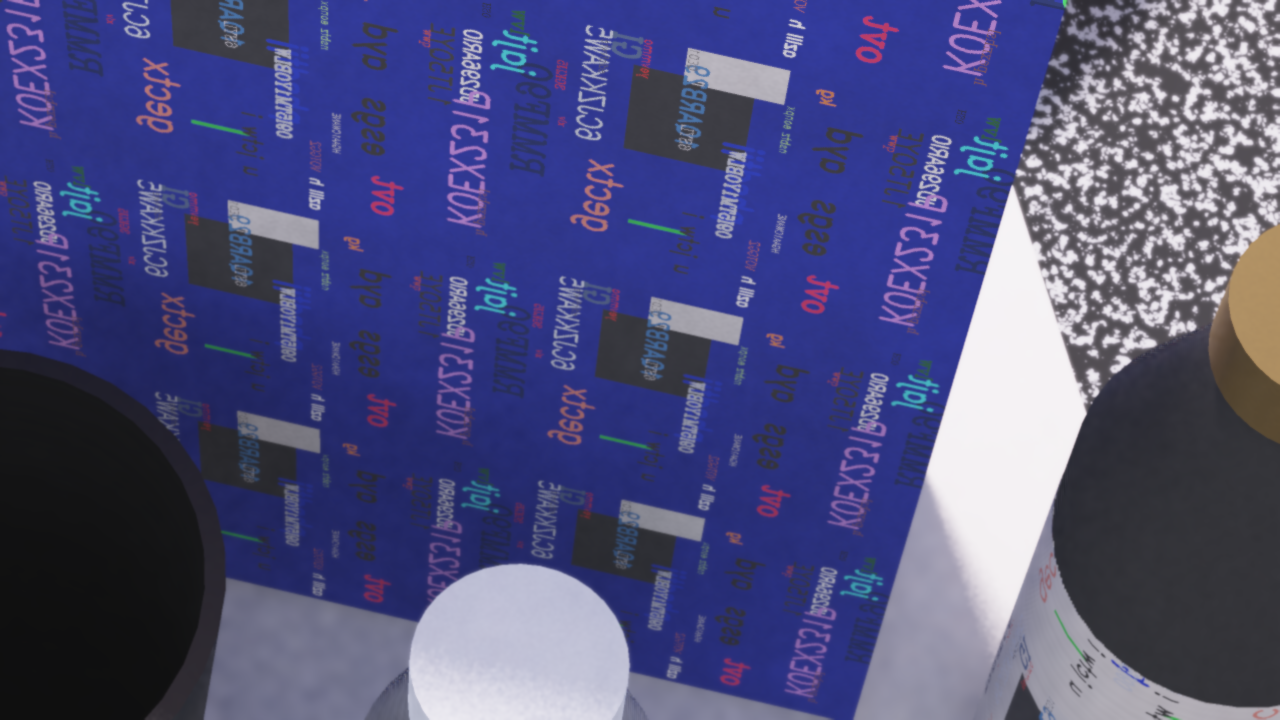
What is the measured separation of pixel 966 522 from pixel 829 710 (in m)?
0.048

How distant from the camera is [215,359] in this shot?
22.93 inches

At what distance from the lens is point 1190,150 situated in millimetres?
713

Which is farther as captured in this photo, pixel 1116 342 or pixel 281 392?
pixel 1116 342

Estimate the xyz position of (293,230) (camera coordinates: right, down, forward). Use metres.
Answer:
(-0.051, -0.019, 0.544)

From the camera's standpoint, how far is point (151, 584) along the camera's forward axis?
0.565 metres

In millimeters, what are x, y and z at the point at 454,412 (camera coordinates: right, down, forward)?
(-29, 8, 580)

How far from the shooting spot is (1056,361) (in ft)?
2.247

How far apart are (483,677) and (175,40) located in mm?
97

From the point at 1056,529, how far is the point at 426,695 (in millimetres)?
105

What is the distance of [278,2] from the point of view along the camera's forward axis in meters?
0.494

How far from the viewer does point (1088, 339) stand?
690 millimetres

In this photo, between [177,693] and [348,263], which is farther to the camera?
[348,263]

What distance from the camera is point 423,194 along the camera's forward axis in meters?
0.527

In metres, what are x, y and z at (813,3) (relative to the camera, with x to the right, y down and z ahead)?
(0.022, -0.045, 0.468)

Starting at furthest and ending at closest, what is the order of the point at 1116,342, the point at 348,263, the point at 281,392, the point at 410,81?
the point at 1116,342 > the point at 281,392 > the point at 348,263 > the point at 410,81

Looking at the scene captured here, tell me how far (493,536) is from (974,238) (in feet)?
0.448

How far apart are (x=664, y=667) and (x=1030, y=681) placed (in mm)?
88

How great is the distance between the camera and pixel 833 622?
2.011 ft

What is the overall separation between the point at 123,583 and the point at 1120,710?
0.508 feet

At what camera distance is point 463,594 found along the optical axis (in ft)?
1.667

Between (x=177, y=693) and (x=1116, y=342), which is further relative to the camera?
(x=1116, y=342)

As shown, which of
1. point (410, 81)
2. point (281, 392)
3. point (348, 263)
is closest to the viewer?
point (410, 81)
